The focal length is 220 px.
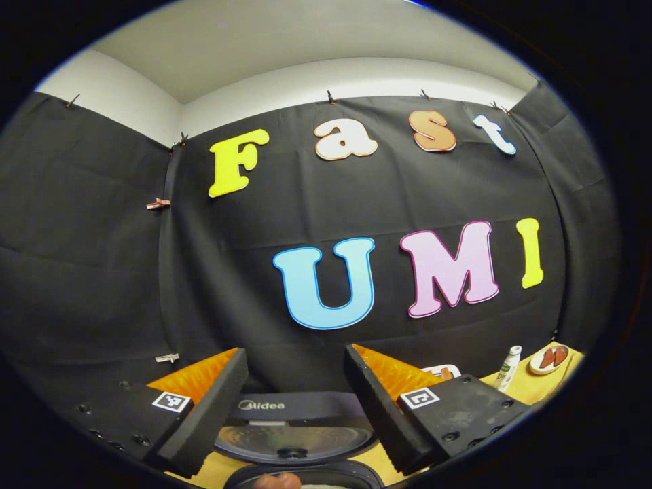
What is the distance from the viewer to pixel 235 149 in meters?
0.81

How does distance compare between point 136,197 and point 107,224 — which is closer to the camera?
point 107,224

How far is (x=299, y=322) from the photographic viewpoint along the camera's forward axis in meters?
0.64

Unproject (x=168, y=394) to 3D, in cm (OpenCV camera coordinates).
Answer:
(-6.6, 7.7, 5.4)

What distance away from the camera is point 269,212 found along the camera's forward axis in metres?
0.74

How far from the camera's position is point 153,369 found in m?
0.47

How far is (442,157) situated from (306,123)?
58.3 cm

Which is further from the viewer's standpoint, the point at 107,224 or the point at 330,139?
the point at 330,139

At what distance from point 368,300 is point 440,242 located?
0.32 m

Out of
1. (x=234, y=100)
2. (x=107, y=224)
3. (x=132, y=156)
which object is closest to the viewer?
(x=107, y=224)

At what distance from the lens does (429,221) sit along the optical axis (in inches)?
25.78

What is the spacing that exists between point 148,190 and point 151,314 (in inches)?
23.80

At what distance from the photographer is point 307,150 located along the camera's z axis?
77.8 cm

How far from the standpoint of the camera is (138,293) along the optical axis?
0.55 meters

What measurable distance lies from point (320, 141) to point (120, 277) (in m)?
0.95

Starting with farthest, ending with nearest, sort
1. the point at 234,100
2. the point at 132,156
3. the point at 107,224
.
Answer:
the point at 234,100
the point at 132,156
the point at 107,224

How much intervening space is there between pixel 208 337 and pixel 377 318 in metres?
0.61

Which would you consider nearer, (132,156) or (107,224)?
(107,224)

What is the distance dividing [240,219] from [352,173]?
0.44 meters

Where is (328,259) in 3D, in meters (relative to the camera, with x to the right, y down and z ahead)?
(0.008, 0.055, 0.689)

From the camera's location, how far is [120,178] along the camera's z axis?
1.735ft

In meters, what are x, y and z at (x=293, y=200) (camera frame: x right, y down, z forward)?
(-0.111, -0.177, 0.749)

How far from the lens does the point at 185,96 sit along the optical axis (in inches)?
36.88
